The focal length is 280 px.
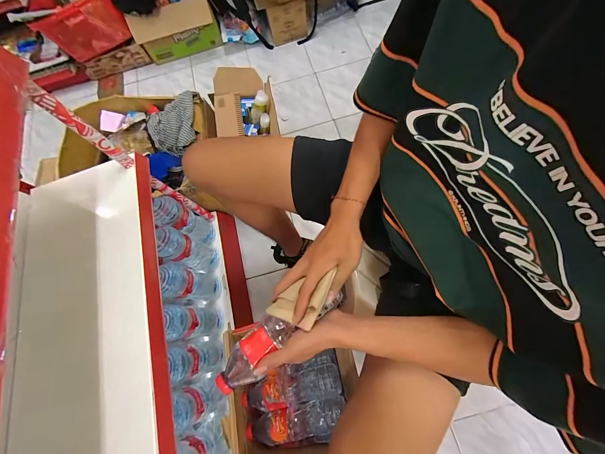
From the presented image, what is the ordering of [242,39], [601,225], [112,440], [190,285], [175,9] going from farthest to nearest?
[242,39] > [175,9] > [190,285] > [112,440] > [601,225]

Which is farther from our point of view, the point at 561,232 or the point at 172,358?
the point at 172,358

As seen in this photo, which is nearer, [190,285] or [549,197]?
[549,197]

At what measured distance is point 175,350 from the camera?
0.654 m

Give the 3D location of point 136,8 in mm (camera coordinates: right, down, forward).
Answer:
(-750, -985, 1254)

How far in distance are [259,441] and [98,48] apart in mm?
1836

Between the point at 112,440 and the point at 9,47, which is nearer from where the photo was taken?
the point at 112,440

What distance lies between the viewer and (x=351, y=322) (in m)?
0.400

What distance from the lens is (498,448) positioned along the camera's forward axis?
0.844 meters

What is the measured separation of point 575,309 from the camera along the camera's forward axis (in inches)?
9.43

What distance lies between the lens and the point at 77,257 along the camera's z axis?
27.36 inches

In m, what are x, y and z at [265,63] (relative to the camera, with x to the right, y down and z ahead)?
(-0.189, -0.827, 1.409)

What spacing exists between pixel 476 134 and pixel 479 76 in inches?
1.96

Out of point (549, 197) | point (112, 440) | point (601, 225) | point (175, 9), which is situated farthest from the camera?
point (175, 9)

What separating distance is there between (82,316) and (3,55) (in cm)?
54.2

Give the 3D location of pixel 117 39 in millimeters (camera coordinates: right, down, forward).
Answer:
(-931, -940, 1390)

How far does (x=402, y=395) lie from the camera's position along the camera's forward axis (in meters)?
0.389

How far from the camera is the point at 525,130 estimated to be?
0.218m

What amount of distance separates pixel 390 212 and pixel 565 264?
0.209m

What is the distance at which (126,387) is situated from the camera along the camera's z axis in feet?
2.014

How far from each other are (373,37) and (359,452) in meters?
1.697

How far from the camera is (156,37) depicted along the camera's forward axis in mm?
1347

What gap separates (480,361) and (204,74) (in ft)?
5.434
